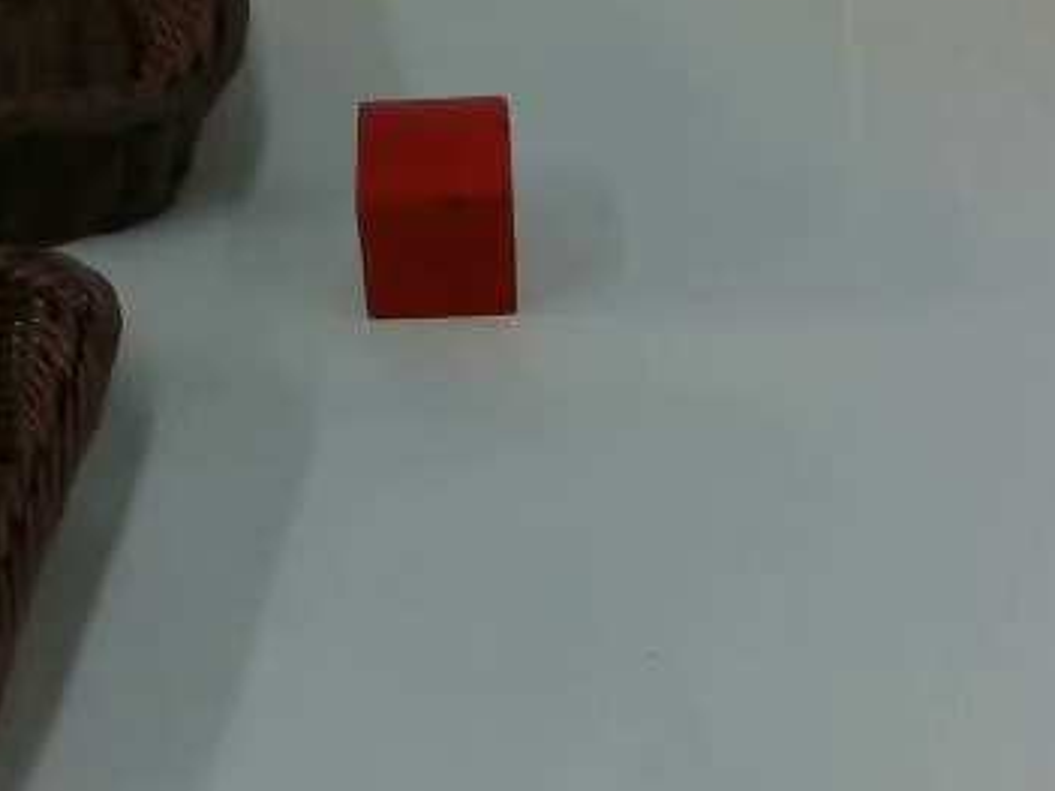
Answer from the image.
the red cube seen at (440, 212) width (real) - 4.8cm
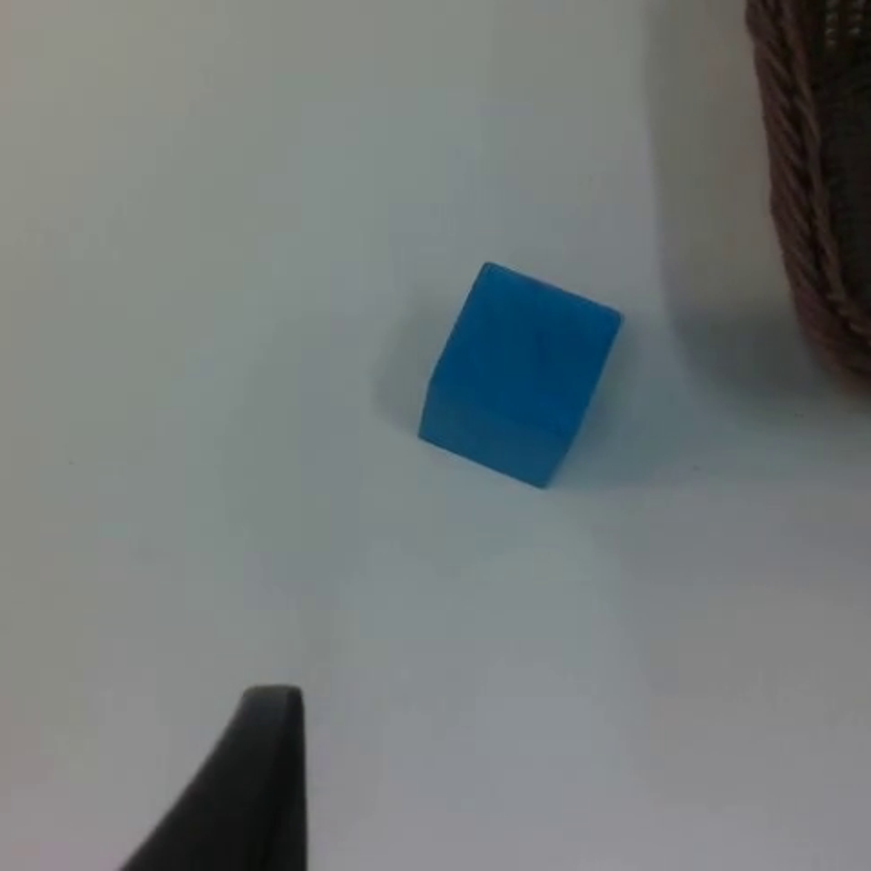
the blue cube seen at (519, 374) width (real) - 4.9cm
